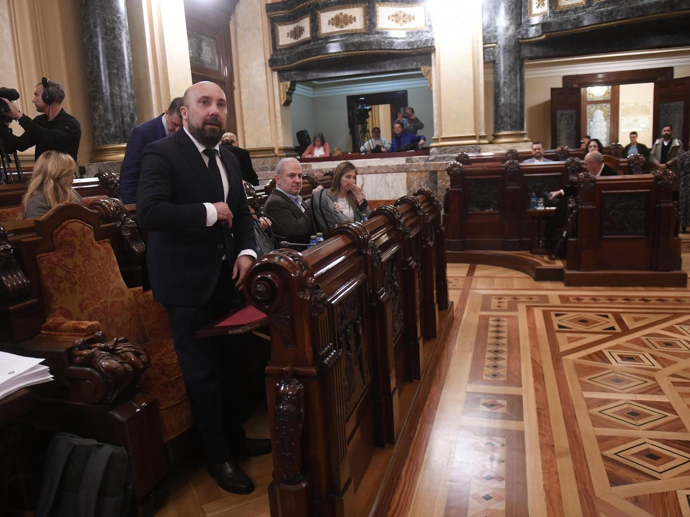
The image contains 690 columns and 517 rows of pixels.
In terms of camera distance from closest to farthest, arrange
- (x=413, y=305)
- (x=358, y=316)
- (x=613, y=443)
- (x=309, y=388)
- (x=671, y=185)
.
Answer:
(x=309, y=388) < (x=358, y=316) < (x=613, y=443) < (x=413, y=305) < (x=671, y=185)

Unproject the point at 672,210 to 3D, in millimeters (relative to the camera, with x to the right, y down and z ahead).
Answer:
(2609, -381, 4539)

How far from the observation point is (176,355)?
2.28 m

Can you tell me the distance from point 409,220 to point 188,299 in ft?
4.71

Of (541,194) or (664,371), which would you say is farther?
(541,194)

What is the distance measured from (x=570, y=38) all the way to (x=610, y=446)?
7834mm

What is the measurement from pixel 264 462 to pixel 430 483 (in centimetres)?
67

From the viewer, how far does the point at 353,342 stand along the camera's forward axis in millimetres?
1921

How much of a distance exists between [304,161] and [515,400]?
23.6ft

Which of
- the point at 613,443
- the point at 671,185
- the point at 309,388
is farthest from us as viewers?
the point at 671,185

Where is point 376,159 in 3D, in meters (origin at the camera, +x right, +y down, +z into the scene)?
(0.49, -1.53, 8.84)

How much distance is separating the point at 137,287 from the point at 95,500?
114 centimetres

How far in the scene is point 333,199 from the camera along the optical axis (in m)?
3.95

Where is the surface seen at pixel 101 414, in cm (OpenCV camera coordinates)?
(-80, 51, 188)

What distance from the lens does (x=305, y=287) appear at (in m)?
1.54

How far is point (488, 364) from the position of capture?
10.8 feet

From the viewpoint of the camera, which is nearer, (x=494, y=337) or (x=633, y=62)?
(x=494, y=337)

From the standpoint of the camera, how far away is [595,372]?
10.1ft

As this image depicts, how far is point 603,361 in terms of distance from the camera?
3.24 metres

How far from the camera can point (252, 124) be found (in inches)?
382

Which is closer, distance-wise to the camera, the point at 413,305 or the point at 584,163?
the point at 413,305

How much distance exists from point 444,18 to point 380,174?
250 centimetres

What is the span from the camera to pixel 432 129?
14.3 m
